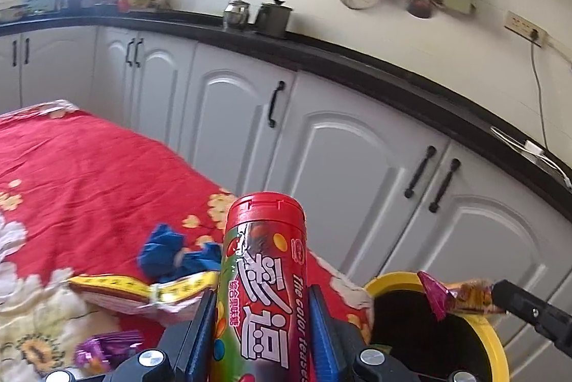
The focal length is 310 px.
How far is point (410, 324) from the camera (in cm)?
46.9
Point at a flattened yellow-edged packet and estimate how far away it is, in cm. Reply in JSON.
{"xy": [140, 295], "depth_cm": 21.0}
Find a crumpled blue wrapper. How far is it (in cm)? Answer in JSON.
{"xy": [176, 254], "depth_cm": 26.3}
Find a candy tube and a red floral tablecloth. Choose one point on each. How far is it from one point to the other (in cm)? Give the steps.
Candy tube: pixel (263, 308), depth ≈ 9.9 cm
Red floral tablecloth: pixel (64, 185), depth ≈ 32.9 cm
Gap in the image plane ≈ 24.9 cm
Depth gap = 32.9 − 9.9 = 23.0 cm
Distance = √(gap in the image plane² + depth gap²) = √(24.9² + 23.0²) = 33.9 cm
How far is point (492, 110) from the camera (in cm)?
82.4
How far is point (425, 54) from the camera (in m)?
0.915
